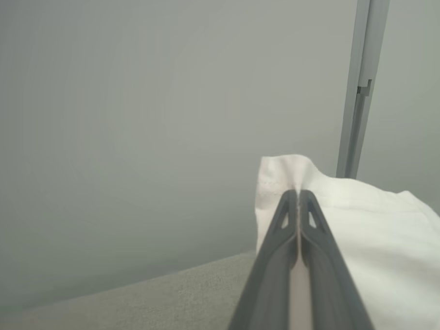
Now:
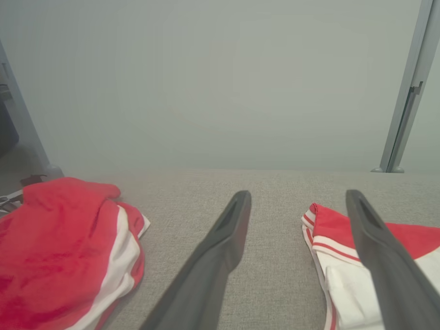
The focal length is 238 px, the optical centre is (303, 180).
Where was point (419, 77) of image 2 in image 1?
[366, 75]
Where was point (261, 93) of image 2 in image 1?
[140, 125]
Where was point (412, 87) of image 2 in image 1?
[360, 86]
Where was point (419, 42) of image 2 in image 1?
[361, 26]
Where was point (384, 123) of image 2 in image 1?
[332, 137]
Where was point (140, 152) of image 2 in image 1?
out of view
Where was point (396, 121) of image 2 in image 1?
[345, 132]
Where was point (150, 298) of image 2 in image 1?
out of view
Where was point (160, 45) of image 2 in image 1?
out of view
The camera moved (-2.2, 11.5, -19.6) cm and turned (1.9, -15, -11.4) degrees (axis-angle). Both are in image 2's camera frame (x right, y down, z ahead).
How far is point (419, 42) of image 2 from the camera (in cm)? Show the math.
Same point in image 1: (361, 26)
Lens distortion: small
Without the rotation = (361, 26) rotated by (-1.9, 15, 11.4) degrees = (464, 41)
Parallax in x = 464 − 419 = 45 px
Pixels from centre = 464 − 303 = 161 px
Depth = (focal length × move right − pixels from centre × move ahead) / parallax = (238 × (-2.2) − 161 × (-19.6)) / 45 = (-523.6 − (-3155.6)) / 45 = 2632 / 45 = 58.5 cm
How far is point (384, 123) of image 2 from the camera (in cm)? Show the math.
Same point in image 1: (332, 137)
Lens distortion: small
Without the rotation = (332, 137) rotated by (-1.9, 15, 11.4) degrees = (406, 156)
Parallax in y = 156 − 123 = 33 px
Pixels from centre = 156 − 180 = -24 px
Depth = (focal length × move down − pixels from centre × move ahead) / parallax = (238 × 11.5 − (-24) × (-19.6)) / 33 = (2737 − 470.4) / 33 = 2266.6 / 33 = 68.7 cm
